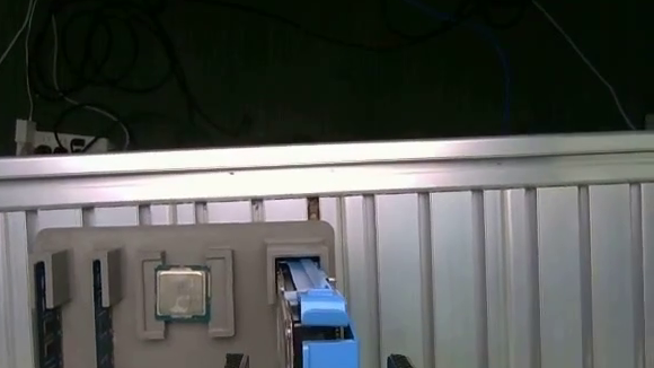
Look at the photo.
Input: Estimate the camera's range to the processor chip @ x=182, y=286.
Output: 29.5 cm.
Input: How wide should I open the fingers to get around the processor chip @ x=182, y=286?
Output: That'd be about 3.4 cm.
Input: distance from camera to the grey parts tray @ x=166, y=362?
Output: Roughly 30.8 cm from the viewpoint.
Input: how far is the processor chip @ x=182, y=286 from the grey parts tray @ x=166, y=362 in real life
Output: approx 5.9 cm
